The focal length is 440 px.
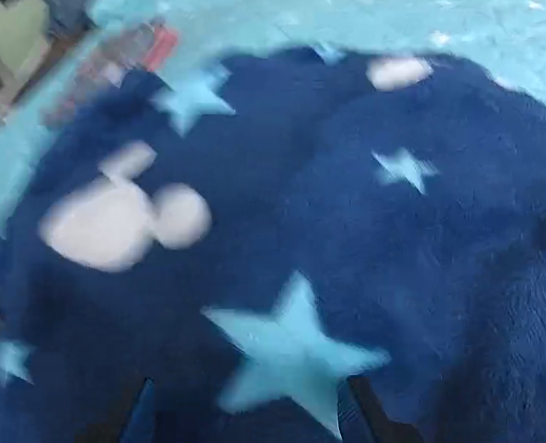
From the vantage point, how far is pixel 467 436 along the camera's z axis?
11.5 centimetres

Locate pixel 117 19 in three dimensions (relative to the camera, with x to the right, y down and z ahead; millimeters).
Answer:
(-361, -495, 937)

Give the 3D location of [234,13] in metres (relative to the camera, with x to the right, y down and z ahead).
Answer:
(-0.049, -0.287, 0.558)

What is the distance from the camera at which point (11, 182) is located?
59.1 centimetres

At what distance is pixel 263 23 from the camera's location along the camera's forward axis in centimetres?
46.0

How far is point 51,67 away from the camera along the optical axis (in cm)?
100.0

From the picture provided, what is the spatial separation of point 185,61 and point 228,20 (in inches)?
3.82

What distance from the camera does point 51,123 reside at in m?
0.655

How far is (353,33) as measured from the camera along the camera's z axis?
375 mm

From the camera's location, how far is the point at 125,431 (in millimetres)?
84

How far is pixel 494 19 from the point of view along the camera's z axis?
34.5 centimetres

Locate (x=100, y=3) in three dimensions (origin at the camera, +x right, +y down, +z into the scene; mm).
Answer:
(-419, -563, 961)

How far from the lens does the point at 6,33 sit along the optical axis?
101.6 cm
